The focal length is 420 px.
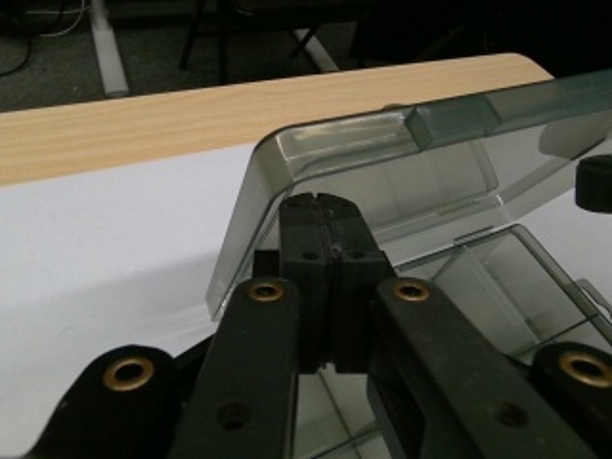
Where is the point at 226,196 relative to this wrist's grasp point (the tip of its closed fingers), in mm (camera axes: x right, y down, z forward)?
(-59, -31, 171)

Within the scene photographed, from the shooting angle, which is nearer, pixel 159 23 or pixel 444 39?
pixel 444 39

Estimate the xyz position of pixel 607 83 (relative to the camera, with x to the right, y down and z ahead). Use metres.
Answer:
(0.089, -0.043, 0.126)

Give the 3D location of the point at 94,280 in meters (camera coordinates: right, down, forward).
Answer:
(-0.120, 0.029, 0.230)

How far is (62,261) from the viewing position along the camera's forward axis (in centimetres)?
23.3

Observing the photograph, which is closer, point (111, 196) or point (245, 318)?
point (245, 318)

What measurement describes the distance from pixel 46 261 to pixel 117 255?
0.126 feet

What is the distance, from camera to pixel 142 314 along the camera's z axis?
0.22 meters

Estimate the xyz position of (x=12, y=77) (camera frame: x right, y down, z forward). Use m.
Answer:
(-0.908, -0.470, 1.232)

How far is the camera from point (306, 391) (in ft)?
0.71

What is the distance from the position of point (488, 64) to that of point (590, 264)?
303mm

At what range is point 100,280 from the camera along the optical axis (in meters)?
0.23

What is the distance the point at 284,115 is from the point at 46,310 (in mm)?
253

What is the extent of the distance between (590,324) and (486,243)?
2.68 inches

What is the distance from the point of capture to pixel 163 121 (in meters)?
0.35

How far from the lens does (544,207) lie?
33.8cm

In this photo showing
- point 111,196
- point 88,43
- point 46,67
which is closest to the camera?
point 111,196

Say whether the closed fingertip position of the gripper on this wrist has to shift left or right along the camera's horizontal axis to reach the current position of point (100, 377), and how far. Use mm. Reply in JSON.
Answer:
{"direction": "left", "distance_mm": 34}

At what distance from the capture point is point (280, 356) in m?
0.06

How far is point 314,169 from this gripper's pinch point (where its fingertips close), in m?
0.03

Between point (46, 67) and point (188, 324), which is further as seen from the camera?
point (46, 67)

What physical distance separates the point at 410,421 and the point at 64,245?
234 mm

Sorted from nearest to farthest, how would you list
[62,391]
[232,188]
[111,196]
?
1. [62,391]
2. [111,196]
3. [232,188]

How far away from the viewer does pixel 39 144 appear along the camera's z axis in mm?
306

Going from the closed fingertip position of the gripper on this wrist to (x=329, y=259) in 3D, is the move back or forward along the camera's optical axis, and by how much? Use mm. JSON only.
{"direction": "back", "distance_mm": 29}

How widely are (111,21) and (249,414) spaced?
1804mm

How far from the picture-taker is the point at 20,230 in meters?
0.24
